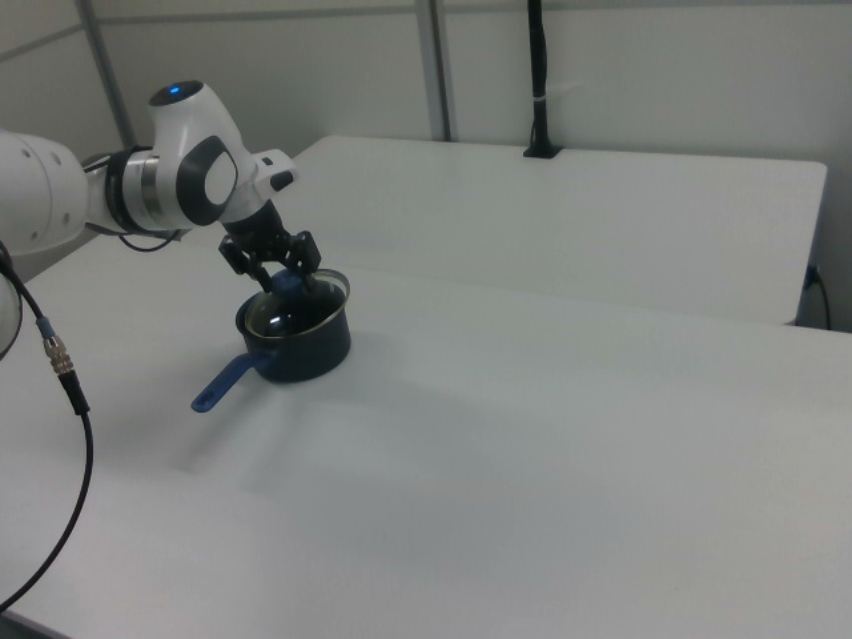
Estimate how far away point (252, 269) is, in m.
1.195
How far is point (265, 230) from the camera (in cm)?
110.5
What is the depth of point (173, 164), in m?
0.928
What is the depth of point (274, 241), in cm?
113.4
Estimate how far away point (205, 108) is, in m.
0.966
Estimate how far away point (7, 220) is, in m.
0.679
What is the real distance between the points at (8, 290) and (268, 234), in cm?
51.5
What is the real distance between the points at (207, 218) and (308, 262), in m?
0.216
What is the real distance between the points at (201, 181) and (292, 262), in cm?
24.9
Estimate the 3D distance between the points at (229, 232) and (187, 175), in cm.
18.5
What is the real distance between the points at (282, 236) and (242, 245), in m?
0.057
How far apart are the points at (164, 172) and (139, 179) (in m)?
0.035
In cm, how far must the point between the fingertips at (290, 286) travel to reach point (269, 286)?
3.5
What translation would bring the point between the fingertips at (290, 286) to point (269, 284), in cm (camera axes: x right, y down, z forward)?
-3.4, -0.4, 0.9
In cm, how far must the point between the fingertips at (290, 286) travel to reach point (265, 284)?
3.8
